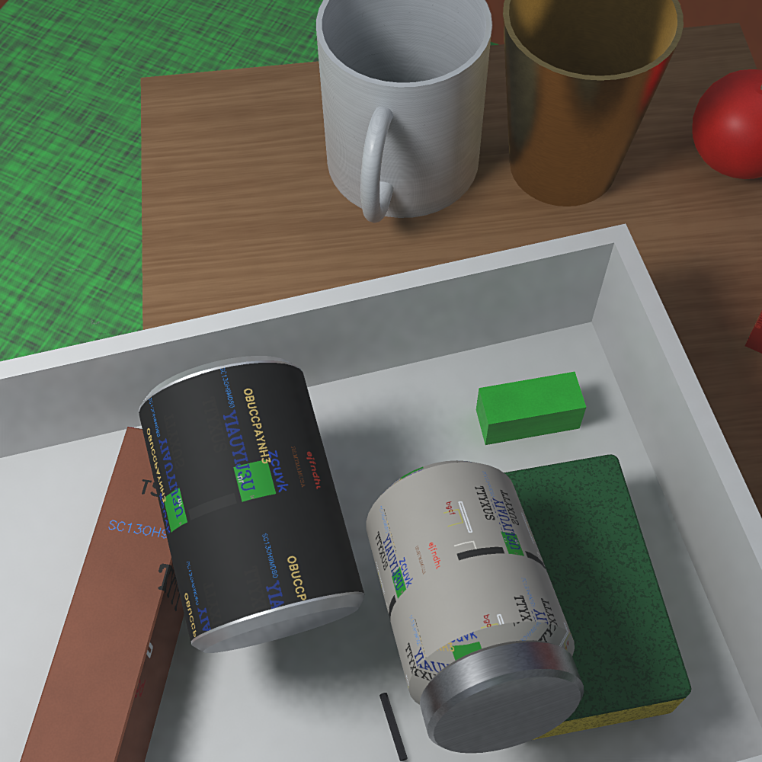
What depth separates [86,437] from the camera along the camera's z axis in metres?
0.567

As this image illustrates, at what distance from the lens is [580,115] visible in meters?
0.561

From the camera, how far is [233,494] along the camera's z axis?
434 millimetres

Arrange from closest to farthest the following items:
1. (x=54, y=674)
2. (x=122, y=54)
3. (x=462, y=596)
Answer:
1. (x=462, y=596)
2. (x=54, y=674)
3. (x=122, y=54)

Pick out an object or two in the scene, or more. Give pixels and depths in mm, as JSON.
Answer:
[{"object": "can", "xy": [248, 503], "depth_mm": 433}, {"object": "cup", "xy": [575, 110], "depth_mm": 559}]

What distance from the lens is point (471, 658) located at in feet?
1.298

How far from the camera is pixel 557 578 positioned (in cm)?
48.8

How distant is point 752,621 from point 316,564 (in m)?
0.194

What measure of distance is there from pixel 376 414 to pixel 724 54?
1.118ft

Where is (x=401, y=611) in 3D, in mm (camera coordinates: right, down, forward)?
(8, 89, 425)

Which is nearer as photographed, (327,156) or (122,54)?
(327,156)

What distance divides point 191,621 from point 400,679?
115 mm

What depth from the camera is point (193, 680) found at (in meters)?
0.506

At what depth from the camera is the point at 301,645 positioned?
0.513 m

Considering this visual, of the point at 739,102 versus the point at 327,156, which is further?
the point at 327,156

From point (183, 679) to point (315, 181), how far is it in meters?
0.300

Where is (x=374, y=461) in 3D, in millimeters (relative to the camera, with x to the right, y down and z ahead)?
(-3, 41, 559)

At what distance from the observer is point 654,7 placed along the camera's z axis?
0.577 m
